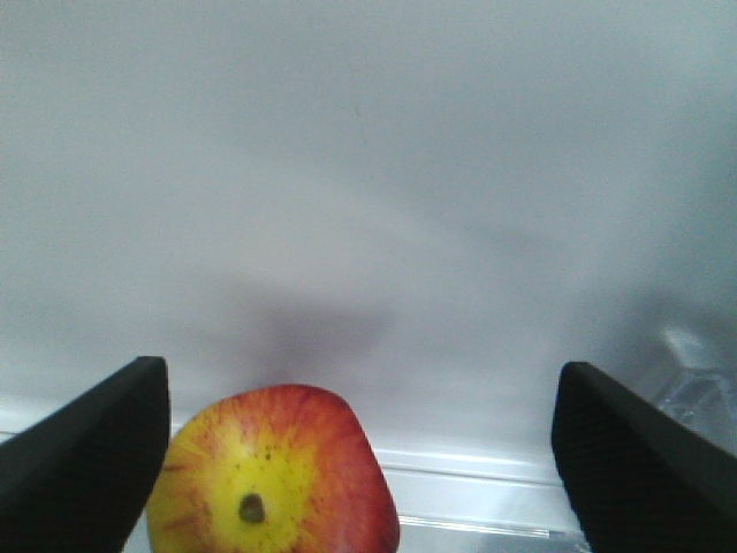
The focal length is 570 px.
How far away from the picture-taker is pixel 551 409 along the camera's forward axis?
21.6 centimetres

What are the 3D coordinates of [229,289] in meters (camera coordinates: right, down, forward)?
(-0.046, 0.010, 0.190)

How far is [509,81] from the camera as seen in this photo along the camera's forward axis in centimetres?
16.0

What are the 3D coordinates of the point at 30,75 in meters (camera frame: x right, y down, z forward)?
(-0.093, -0.051, 0.158)

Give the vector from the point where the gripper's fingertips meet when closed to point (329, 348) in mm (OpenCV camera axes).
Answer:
(-13, 2, 80)

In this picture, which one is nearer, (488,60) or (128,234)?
(488,60)

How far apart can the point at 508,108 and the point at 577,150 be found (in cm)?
2.5

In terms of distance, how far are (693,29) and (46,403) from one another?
0.25 meters

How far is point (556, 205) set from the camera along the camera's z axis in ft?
0.57

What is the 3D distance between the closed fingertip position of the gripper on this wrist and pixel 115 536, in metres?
0.05

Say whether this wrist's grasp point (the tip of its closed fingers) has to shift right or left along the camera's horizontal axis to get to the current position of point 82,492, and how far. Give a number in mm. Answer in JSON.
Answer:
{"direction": "left", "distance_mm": 36}

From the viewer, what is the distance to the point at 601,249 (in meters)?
0.18

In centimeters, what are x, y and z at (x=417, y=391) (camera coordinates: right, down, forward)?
(1.9, 4.9, 21.1)

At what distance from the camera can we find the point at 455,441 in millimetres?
224

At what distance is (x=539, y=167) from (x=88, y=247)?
0.470ft

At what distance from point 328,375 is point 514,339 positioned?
0.07 meters

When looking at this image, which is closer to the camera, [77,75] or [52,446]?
[52,446]

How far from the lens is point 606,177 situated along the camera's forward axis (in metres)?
0.17

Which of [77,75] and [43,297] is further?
[43,297]

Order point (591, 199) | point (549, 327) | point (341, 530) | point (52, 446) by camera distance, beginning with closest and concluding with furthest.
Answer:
point (52, 446), point (341, 530), point (591, 199), point (549, 327)

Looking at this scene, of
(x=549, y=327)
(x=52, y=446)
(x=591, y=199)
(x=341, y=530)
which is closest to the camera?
(x=52, y=446)

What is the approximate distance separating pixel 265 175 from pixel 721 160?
5.40 inches

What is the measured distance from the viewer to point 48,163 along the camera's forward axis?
171 mm

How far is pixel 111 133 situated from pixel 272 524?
0.12 meters

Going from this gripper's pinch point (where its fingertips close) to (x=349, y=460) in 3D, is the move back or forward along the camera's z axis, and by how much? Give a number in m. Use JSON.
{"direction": "forward", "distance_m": 0.043}

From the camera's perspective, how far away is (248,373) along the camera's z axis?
207 millimetres

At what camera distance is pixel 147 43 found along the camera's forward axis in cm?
15.5
